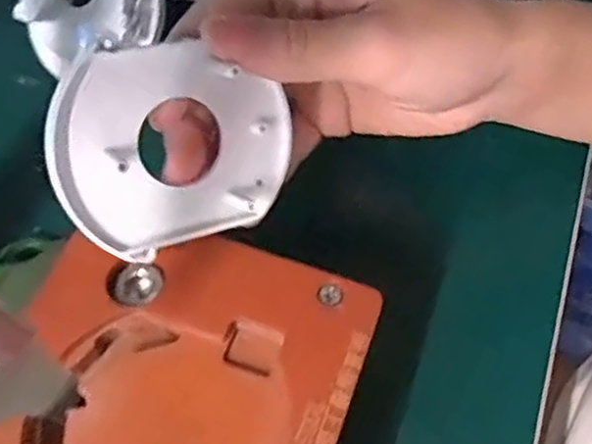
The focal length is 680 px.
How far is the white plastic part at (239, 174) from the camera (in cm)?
19.7
